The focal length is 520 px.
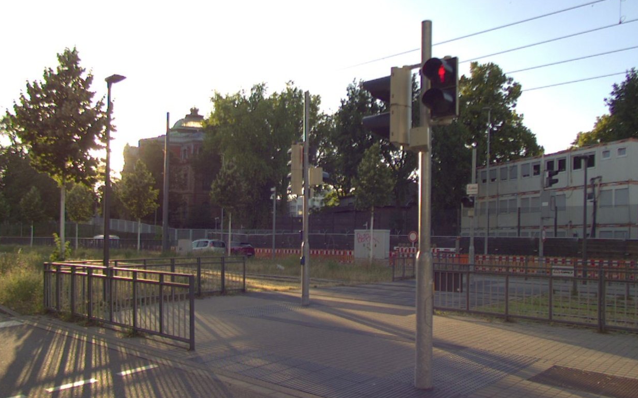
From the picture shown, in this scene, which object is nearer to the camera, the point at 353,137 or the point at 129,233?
the point at 353,137

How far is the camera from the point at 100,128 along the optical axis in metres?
12.4

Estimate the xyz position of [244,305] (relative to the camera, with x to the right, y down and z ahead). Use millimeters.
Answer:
(-1576, 2186, 10702)

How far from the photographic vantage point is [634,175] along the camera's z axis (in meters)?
36.5

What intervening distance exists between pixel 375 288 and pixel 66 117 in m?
10.1

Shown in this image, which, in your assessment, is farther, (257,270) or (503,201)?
(503,201)

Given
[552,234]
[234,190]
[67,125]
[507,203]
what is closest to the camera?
[67,125]

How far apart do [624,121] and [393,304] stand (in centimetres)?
4267

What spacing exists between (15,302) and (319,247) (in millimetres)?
35633

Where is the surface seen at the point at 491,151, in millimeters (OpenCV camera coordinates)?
(18543, -4944, 58298)

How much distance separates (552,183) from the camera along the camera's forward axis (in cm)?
4228

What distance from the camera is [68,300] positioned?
31.5 feet

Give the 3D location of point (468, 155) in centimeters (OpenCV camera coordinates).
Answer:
(1229, -344, 4413)

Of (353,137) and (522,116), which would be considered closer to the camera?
(353,137)

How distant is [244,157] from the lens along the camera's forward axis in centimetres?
6375

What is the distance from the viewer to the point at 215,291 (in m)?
12.4

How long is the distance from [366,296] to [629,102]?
44529 millimetres

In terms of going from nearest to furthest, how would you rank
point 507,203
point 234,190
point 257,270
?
point 257,270
point 234,190
point 507,203

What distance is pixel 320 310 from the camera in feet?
33.5

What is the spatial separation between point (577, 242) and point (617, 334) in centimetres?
2695

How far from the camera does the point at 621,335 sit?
7.92 meters

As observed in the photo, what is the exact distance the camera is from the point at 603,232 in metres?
38.0

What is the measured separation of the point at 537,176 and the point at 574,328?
38.0 metres
